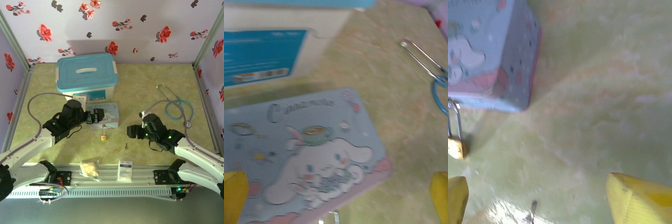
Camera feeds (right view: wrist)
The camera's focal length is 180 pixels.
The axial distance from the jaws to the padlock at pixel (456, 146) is 12.4 centimeters.
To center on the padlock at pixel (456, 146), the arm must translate left.
